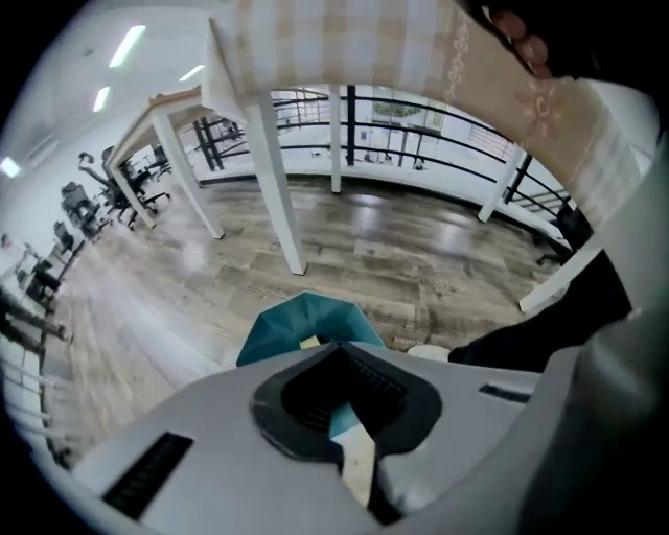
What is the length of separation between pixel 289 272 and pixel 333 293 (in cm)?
20.8

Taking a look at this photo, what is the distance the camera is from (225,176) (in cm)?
125.9

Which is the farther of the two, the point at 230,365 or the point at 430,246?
the point at 430,246

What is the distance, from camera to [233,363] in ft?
1.36

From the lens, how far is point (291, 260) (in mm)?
558

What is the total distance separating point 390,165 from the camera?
115.7 centimetres

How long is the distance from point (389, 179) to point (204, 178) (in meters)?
1.87

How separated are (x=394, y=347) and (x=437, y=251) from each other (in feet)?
1.71

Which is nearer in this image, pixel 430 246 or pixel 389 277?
pixel 389 277

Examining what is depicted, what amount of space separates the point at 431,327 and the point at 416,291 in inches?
5.93

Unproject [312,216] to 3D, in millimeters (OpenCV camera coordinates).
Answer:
(-144, -266, 868)

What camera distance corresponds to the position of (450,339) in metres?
0.46

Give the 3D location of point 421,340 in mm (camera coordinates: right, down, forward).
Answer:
(284, 258, 470)

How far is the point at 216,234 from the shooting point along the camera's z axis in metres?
0.75

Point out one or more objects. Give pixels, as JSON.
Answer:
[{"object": "bin", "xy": [283, 324]}]

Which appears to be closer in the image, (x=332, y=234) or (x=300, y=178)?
(x=332, y=234)

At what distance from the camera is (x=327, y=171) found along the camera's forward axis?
3.783 ft

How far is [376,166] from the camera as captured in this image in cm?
117.9
